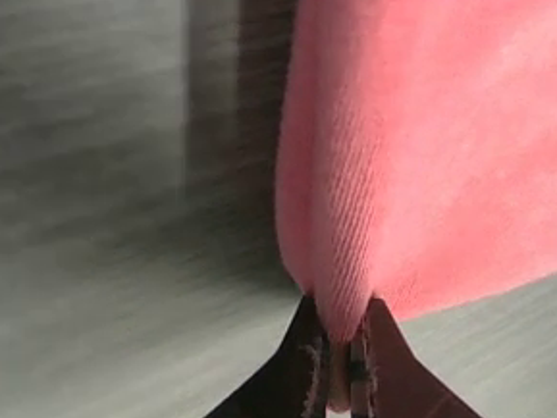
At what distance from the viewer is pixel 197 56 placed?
0.103m

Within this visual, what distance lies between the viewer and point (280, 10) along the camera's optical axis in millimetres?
105

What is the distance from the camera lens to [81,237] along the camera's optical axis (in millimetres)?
112

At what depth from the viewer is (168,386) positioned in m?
0.148

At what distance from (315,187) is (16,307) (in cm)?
4.8

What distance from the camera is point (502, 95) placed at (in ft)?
0.446

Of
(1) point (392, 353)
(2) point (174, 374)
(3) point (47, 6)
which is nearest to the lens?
(3) point (47, 6)

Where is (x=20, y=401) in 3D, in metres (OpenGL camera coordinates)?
(-0.041, -0.031, -0.127)

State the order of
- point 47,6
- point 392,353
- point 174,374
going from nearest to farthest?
1. point 47,6
2. point 392,353
3. point 174,374

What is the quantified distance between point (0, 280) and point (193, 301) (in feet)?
0.119

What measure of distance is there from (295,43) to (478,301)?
122 mm

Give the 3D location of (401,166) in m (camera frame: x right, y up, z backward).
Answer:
(0.021, 0.007, -0.130)

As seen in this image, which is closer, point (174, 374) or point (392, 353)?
point (392, 353)

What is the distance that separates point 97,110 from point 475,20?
2.39 inches

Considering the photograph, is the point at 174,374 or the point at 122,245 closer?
the point at 122,245

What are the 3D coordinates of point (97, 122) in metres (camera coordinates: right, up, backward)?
(-0.023, 0.011, -0.101)

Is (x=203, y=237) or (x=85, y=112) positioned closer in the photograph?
(x=85, y=112)

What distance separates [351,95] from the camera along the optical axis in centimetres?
11.3

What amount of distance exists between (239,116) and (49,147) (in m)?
0.028

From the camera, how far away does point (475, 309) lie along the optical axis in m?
0.210

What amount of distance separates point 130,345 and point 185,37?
0.058 metres

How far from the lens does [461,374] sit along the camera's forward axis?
23.7cm

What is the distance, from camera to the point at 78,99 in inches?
3.81
